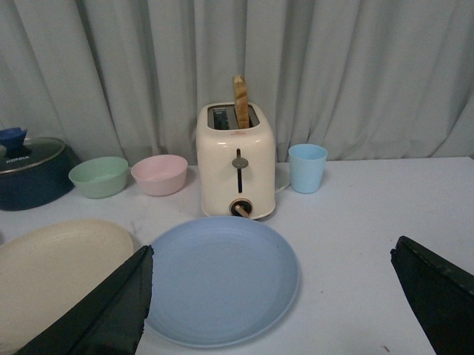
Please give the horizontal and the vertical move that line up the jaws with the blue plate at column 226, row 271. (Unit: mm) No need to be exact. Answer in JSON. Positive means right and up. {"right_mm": -25, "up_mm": -261}
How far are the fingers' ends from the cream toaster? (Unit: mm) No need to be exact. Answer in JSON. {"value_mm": 354}
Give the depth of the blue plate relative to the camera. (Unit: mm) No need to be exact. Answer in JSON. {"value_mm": 430}
